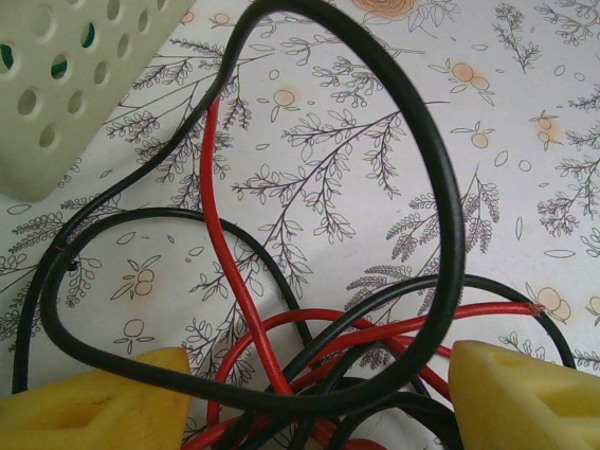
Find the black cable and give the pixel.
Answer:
(442,192)

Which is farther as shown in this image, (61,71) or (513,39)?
(513,39)

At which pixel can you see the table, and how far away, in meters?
[562, 119], 0.196 meters

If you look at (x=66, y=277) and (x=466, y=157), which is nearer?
(x=66, y=277)

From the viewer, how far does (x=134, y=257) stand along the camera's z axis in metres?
0.14

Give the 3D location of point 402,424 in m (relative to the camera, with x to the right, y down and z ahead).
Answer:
(0.032, 0.061, 0.126)

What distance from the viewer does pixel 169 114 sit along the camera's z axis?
16.4 cm

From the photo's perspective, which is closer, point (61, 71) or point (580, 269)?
point (61, 71)

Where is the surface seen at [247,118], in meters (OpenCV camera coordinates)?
(-0.022, -0.044, 0.169)

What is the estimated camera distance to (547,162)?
18.2 cm

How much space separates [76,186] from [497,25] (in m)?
0.23

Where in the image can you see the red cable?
(220, 246)

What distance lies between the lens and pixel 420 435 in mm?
125

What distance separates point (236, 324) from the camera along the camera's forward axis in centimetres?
13.3

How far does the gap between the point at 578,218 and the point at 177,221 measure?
0.16 m

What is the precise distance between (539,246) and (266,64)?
0.14 meters

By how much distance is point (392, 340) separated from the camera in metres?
0.13

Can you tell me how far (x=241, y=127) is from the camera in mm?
167

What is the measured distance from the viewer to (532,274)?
15.5 cm

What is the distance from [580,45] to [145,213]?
248 mm
